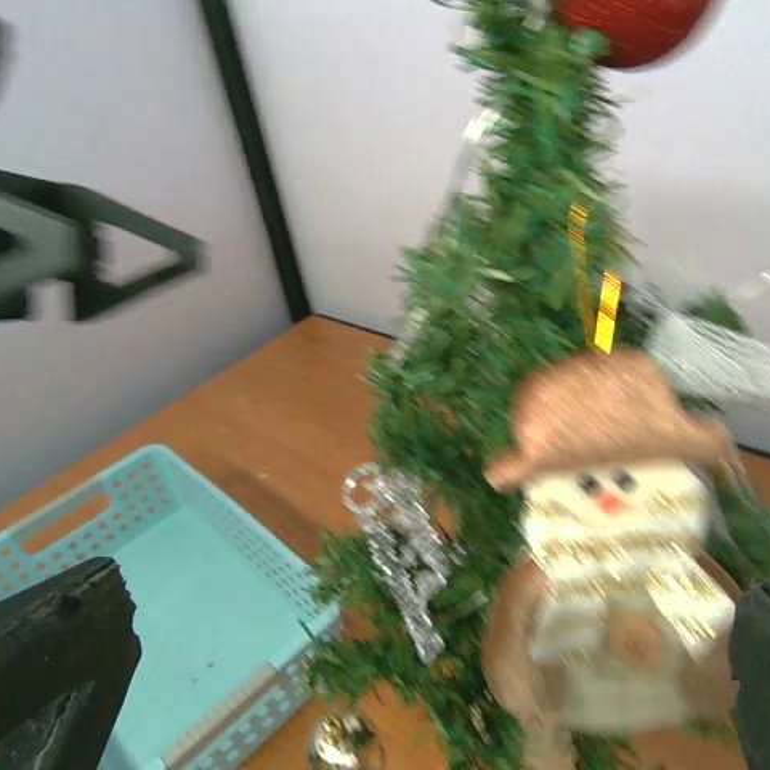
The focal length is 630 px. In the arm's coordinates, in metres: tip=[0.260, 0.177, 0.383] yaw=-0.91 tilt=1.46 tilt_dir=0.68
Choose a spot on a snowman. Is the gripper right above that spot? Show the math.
Snowman: pixel (607, 640)
Going straight down, the gripper lands: below the image
Error right in the image ≈ 0.039 m
Error up in the image ≈ 0.049 m
Image right, in the arm's axes = (cos(yaw), sin(yaw)) = (cos(-0.91), sin(-0.91)) = (0.614, -0.790)
Image up, in the arm's axes = (-sin(yaw), cos(yaw)) = (0.790, 0.614)
Move = error right * image right + error up * image up = 0.039 * (0.614, -0.790) + 0.049 * (0.790, 0.614) = (0.063, -0.001) m
Goal = tip + move = (0.260, 0.177) + (0.063, -0.001) = (0.323, 0.176) m
Length of the move = sqrt(0.063^2 + (-0.001)^2) = 0.063 m
Lined up (within 0.02 m)? 0.063 >= 0.02, so no
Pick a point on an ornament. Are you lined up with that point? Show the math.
Ornament: pixel (345, 741)
Going straight down, the gripper lands: below the image
Error right in the image ≈ -0.071 m
Error up in the image ≈ 0.092 m
Image right, in the arm's axes = (cos(yaw), sin(yaw)) = (cos(-0.91), sin(-0.91)) = (0.614, -0.790)
Image up, in the arm's axes = (-sin(yaw), cos(yaw)) = (0.790, 0.614)
Move = error right * image right + error up * image up = -0.071 * (0.614, -0.790) + 0.092 * (0.790, 0.614) = (0.029, 0.113) m
Goal = tip + move = (0.260, 0.177) + (0.029, 0.113) = (0.289, 0.290) m
Length of the move = sqrt(0.029^2 + 0.113^2) = 0.117 m
Lined up (within 0.02 m)? 0.117 >= 0.02, so no
